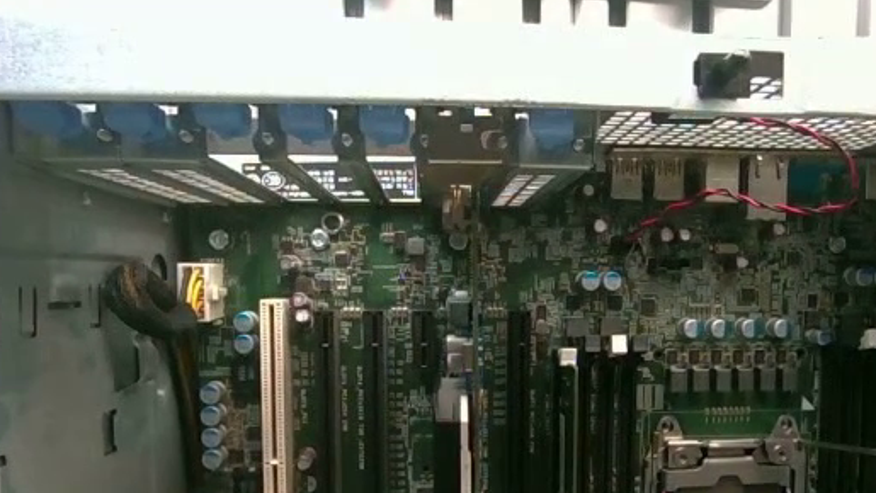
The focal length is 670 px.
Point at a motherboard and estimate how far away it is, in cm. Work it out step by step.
Pixel: (591, 356)
Endpoints: (201, 412), (819, 378)
Size in pixels = √((819 − 201)² + (412 − 378)²) = 619 px
Actual size ≈ 27.1 cm
Depth = focal length × actual size ÷ size in pixels = 670 × 27.1 ÷ 619 = 29.3 cm
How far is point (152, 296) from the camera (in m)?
0.234
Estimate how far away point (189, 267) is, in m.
0.257
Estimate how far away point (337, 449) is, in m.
0.286
